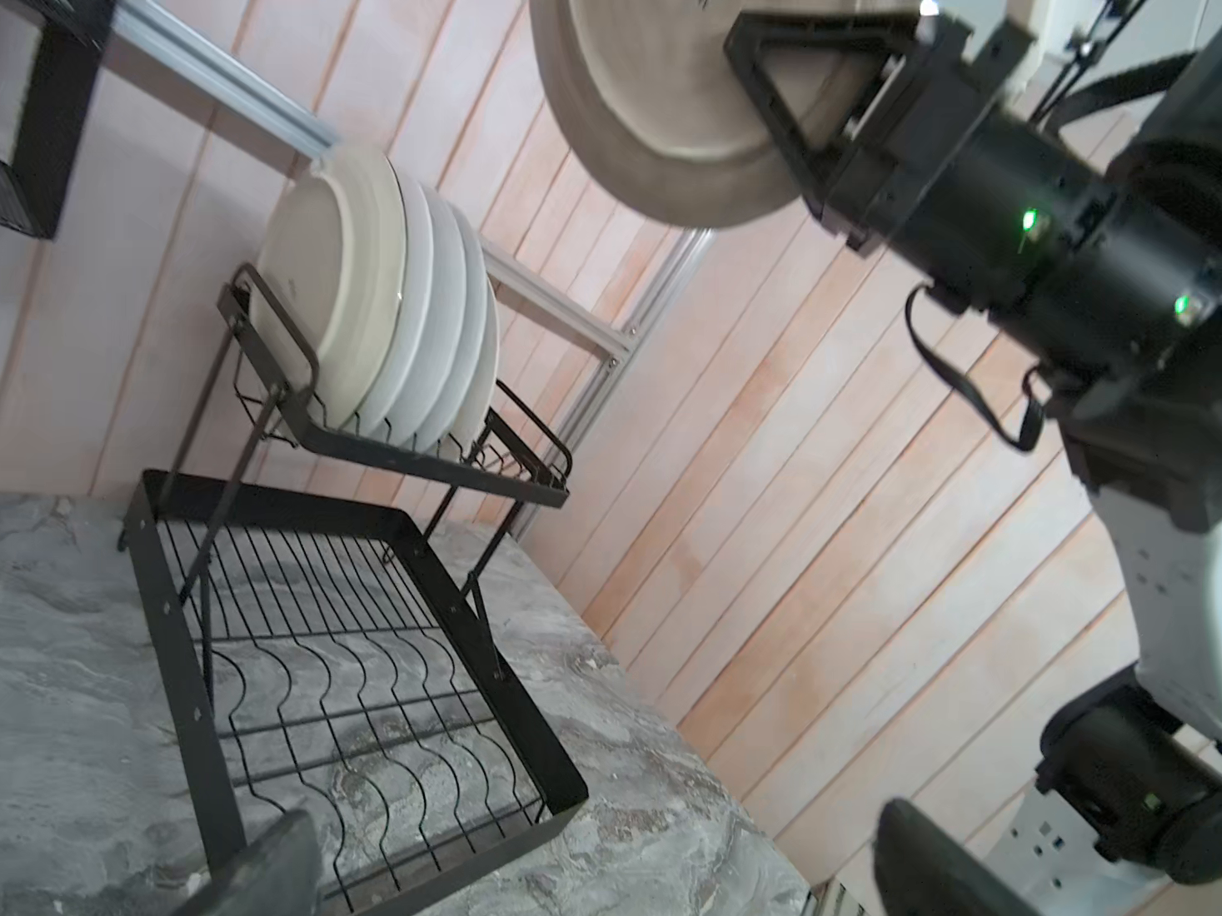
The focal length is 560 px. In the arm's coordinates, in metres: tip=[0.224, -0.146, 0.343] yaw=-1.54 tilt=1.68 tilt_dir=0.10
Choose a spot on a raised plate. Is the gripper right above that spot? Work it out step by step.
Raised plate: pixel (644, 130)
Where the gripper would land: below the picture
Error right in the picture ≈ -0.056 m
Error up in the picture ≈ 0.223 m
Picture right, in the arm's axes = (cos(yaw), sin(yaw)) = (cos(-1.54), sin(-1.54)) = (0.031, -1.000)
Picture up, in the arm's axes = (-sin(yaw), cos(yaw)) = (1.000, 0.031)
Move = error right × picture right + error up × picture up = -0.056 × (0.031, -1.000) + 0.223 × (1.000, 0.031) = (0.221, 0.063) m
New position = tip + move = (0.224, -0.146) + (0.221, 0.063) = (0.445, -0.083) m
Distance to move = √(0.221² + 0.063²) = 0.230 m
Lined up (within 0.02 m)? 0.230 ≥ 0.02, so no
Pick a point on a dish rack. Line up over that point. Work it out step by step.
Dish rack: pixel (176, 623)
Where the gripper would land: below the picture
Error right in the picture ≈ -0.189 m
Error up in the picture ≈ 0.291 m
Picture right, in the arm's axes = (cos(yaw), sin(yaw)) = (cos(-1.54), sin(-1.54)) = (0.031, -1.000)
Picture up, in the arm's axes = (-sin(yaw), cos(yaw)) = (1.000, 0.031)
Move = error right × picture right + error up × picture up = -0.189 × (0.031, -1.000) + 0.291 × (1.000, 0.031) = (0.285, 0.198) m
New position = tip + move = (0.224, -0.146) + (0.285, 0.198) = (0.509, 0.052) m
Distance to move = √(0.285² + 0.198²) = 0.347 m
Lined up before the move (within 0.02 m)? 0.347 ≥ 0.02, so no
